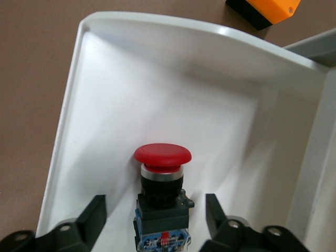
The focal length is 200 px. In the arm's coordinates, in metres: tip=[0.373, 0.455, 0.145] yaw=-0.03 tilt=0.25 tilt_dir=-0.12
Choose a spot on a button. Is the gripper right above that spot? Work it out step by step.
Button: pixel (162, 173)
Spot straight below the gripper: (155, 200)
Error right in the picture ~ -0.002 m
Error up in the picture ~ 0.036 m
Picture right, in the arm's axes = (cos(yaw), sin(yaw)) = (cos(-0.03), sin(-0.03)) = (1.000, -0.030)
Picture up, in the arm's axes = (-sin(yaw), cos(yaw)) = (0.030, 1.000)
Move = error right * picture right + error up * picture up = -0.002 * (1.000, -0.030) + 0.036 * (0.030, 1.000) = (-0.001, 0.036) m
New position = tip + move = (0.373, 0.455) + (-0.001, 0.036) = (0.372, 0.491) m
Length of the move = sqrt((-0.001)**2 + 0.036**2) = 0.036 m
Lined up (within 0.02 m)? 0.036 >= 0.02, so no
